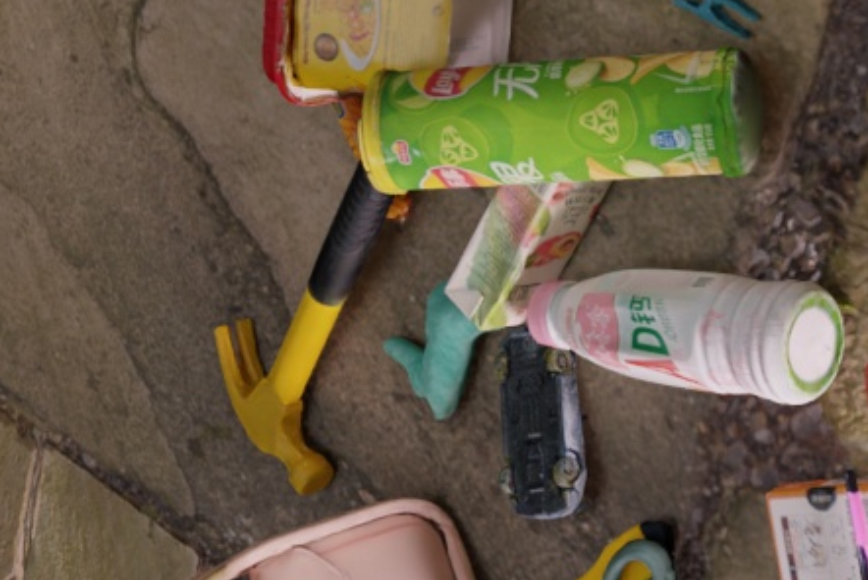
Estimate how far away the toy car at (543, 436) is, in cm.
111.9
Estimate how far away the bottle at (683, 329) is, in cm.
103.0
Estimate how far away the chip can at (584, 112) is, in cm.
100.3
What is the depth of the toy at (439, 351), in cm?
116.5
